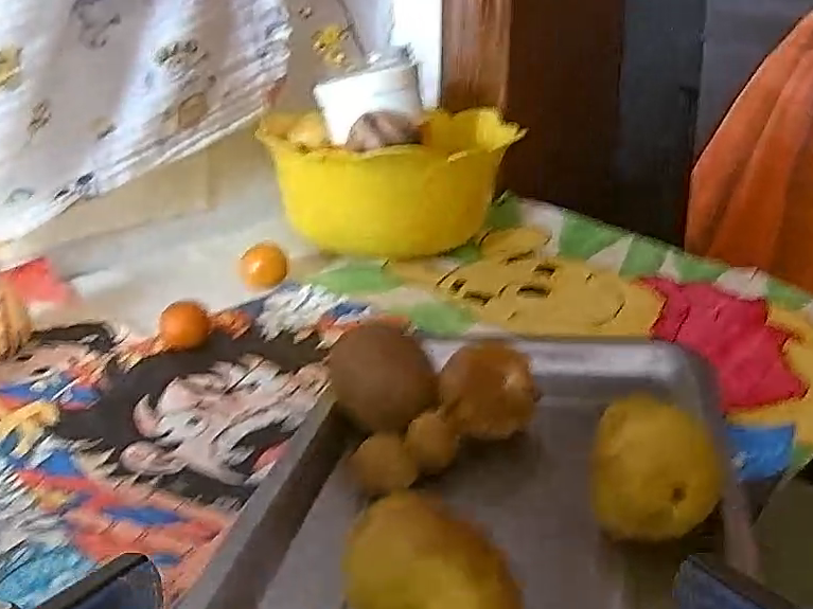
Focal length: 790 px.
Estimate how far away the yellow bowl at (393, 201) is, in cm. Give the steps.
Actual size: about 16.6 cm
Edge pixels: (279, 187), (496, 181)
Size in pixels = sqrt((496 - 279)^2 + (187 - 181)^2) = 217 px
Depth = focal length * actual size / size in pixels = 790 * 16.6 / 217 = 60.4 cm
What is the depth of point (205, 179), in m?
0.65
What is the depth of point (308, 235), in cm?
61.3
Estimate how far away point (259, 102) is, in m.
0.64
